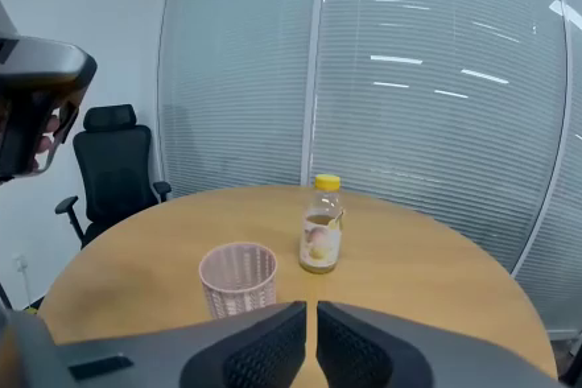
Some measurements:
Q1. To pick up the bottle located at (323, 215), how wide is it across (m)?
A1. Around 0.062 m.

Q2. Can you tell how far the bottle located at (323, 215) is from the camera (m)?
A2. Around 0.309 m.

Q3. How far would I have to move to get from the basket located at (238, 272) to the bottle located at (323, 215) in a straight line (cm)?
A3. Around 15.0 cm.

